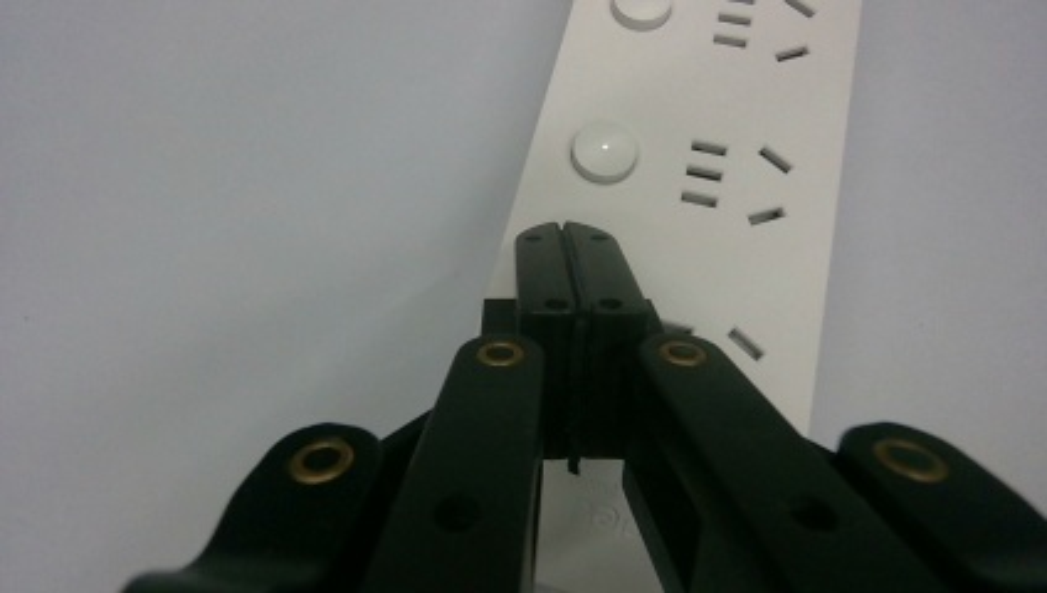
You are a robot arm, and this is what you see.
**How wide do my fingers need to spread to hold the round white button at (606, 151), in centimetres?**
roughly 1.4 cm

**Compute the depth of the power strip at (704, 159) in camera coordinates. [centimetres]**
roughly 11.8 cm

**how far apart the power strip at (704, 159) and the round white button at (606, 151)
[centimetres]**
roughly 2.2 cm

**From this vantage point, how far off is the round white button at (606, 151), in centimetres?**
roughly 11.9 cm

